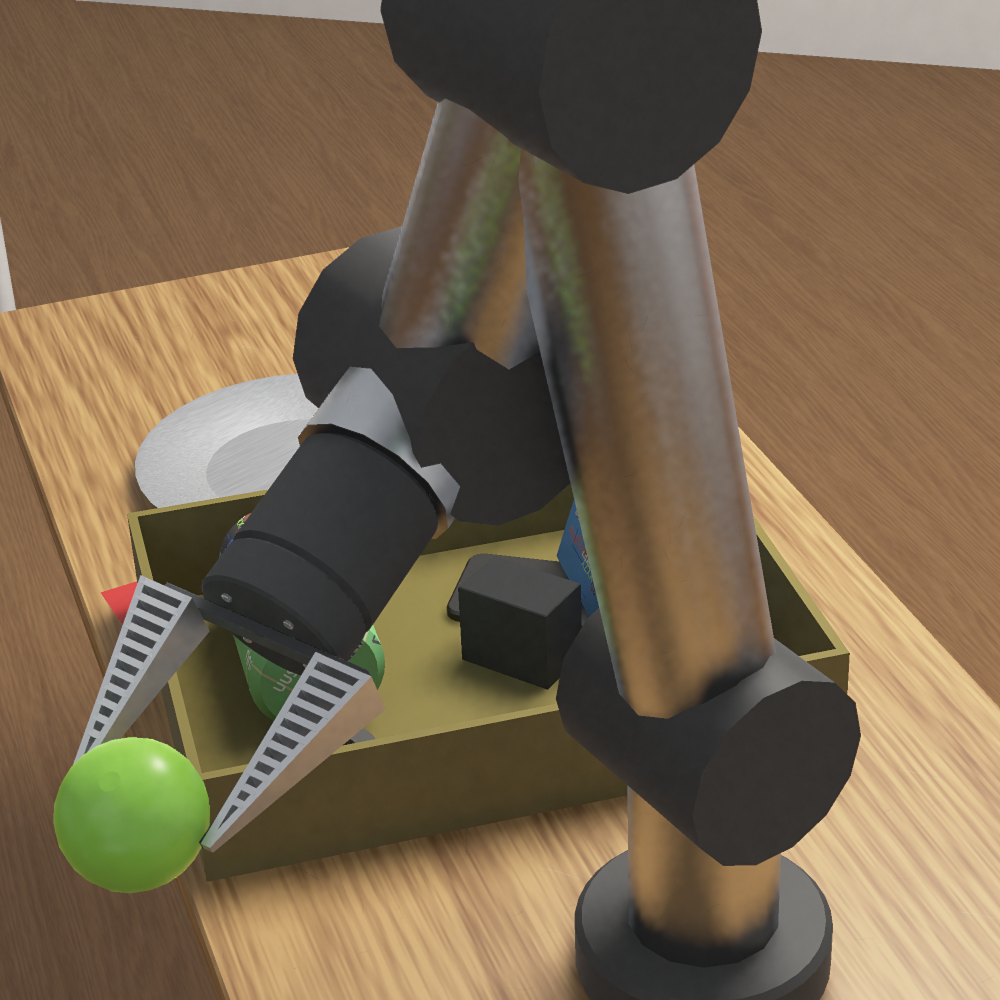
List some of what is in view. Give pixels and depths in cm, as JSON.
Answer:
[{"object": "box", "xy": [518, 620], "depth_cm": 142.6}]

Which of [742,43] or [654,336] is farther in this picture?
[654,336]

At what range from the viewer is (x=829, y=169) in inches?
143.58

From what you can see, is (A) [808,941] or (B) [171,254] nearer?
(A) [808,941]

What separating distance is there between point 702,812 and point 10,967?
123.2 centimetres

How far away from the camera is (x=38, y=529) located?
279.7 centimetres

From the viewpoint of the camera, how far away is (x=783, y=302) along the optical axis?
3250 mm

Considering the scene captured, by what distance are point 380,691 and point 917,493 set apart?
4.854 ft

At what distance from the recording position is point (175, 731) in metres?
1.36

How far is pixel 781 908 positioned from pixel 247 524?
40.3 centimetres

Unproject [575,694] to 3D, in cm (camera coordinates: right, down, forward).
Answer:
(3.9, 10.0, 114.3)

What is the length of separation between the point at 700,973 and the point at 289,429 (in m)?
0.70

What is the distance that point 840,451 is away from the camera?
2.89m

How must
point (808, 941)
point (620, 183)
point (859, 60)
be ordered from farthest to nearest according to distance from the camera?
point (859, 60) > point (808, 941) > point (620, 183)

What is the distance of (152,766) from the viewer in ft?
3.05

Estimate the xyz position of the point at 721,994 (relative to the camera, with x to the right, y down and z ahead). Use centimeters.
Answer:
(11.6, 25.8, 116.1)

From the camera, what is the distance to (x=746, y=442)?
170.6 cm

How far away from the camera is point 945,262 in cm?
334.1
